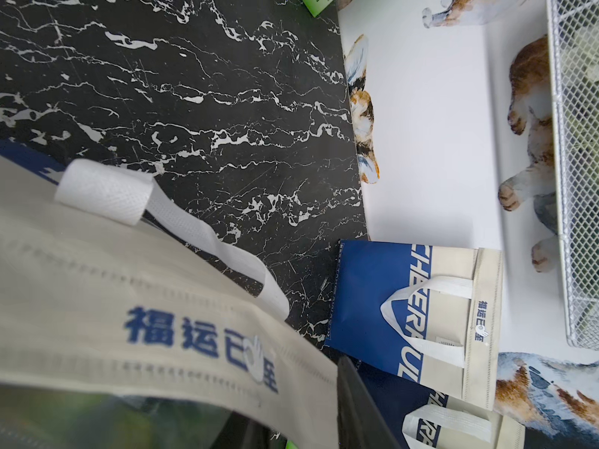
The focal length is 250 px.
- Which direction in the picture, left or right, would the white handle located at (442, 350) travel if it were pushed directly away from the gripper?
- Right.
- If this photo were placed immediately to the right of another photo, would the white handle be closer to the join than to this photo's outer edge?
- No.
